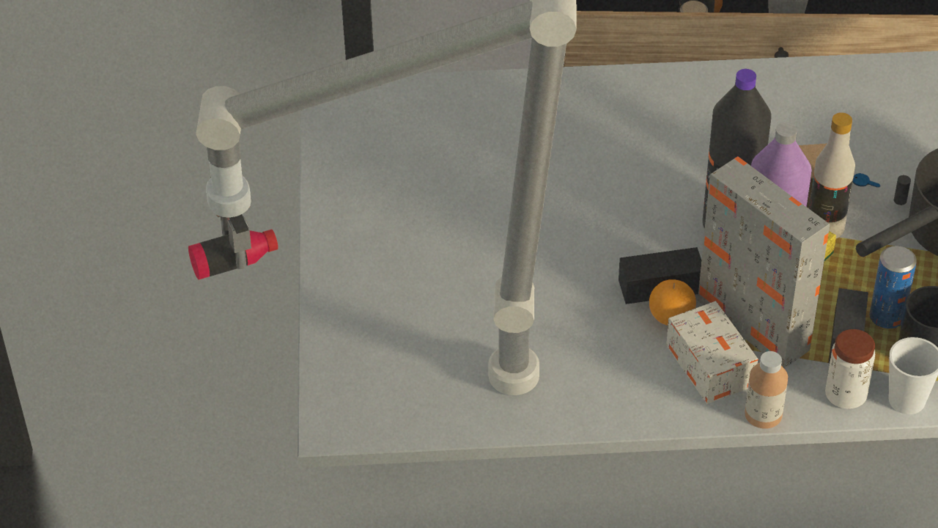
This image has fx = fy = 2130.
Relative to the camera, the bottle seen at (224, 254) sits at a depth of 2.94 m.
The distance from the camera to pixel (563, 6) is 2.61 m.
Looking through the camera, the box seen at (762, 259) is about 3.06 m away.
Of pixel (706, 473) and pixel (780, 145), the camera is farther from pixel (706, 473).
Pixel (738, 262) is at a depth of 3.11 m.
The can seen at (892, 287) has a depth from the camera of 3.14 m.
